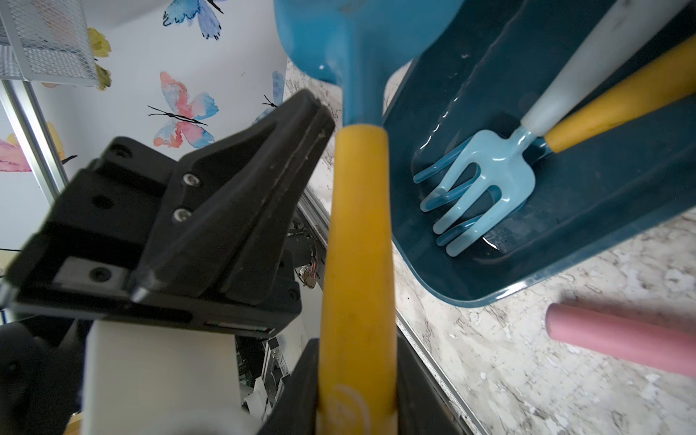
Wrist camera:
**Question:** The spot at [315, 245] — depth?
A: 8.9 inches
B: 4.2 inches
C: 19.0 inches
**Answer:** C: 19.0 inches

**Question:** The spot at [554, 29] — depth?
A: 20.6 inches
B: 3.7 inches
C: 11.7 inches
D: 6.6 inches
**Answer:** D: 6.6 inches

**Question:** The spot at [508, 36] — depth?
A: 7.4 inches
B: 3.4 inches
C: 16.0 inches
**Answer:** A: 7.4 inches

**Question:** The spot at [418, 407] — depth?
A: 20.6 inches
B: 10.2 inches
C: 2.5 inches
D: 5.0 inches
**Answer:** C: 2.5 inches

**Question:** The spot at [84, 169] — depth?
A: 6.3 inches
B: 3.5 inches
**Answer:** B: 3.5 inches

**Question:** The spot at [514, 210] — depth?
A: 3.7 inches
B: 7.8 inches
**Answer:** B: 7.8 inches

**Question:** How far away does the spot at [410, 208] sit from the point where this was shot?
A: 10.2 inches
B: 54.6 inches
C: 17.9 inches
D: 31.3 inches
**Answer:** A: 10.2 inches

**Question:** How far is it from the spot at [418, 407] over to the spot at [410, 208]?
A: 17.6 inches
B: 3.9 inches
C: 1.8 inches
D: 8.3 inches
**Answer:** D: 8.3 inches

